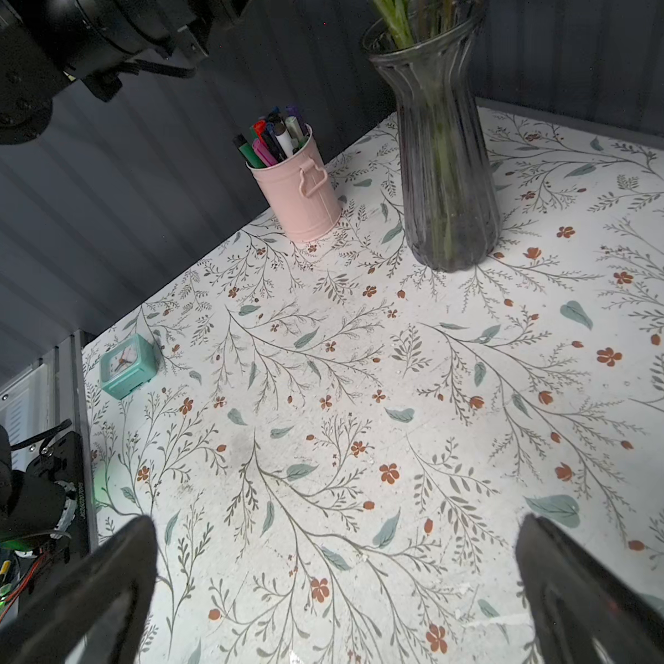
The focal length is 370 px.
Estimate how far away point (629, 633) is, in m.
0.06
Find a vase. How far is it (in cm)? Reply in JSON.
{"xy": [454, 222], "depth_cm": 36.3}
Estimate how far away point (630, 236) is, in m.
0.36
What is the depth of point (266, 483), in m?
0.34
